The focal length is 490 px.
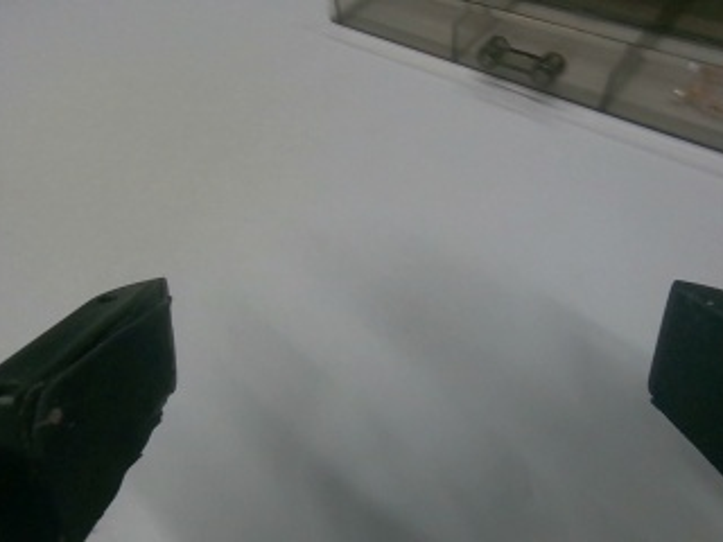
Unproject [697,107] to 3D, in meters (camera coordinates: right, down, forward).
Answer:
(0.117, -0.057, 0.169)

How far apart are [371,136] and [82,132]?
138 millimetres

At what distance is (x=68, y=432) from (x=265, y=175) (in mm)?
150

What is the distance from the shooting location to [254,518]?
12.3cm

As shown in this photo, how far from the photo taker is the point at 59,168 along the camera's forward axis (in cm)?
21.5

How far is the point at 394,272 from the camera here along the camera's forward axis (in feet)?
0.53

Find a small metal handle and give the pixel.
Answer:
(523,59)

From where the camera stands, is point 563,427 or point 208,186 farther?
point 208,186

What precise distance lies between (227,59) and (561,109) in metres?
0.17

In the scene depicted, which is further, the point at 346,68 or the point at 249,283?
the point at 346,68

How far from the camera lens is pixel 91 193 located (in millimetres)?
203

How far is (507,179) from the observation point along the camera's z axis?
182mm

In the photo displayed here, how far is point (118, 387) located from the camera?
0.230 ft

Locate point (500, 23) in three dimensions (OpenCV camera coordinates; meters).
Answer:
(0.057, -0.101, 0.200)

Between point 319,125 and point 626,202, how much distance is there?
125 mm

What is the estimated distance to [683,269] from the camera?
0.15 m

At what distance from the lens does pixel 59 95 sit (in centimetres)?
25.0

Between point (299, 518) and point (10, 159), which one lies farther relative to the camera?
point (10, 159)
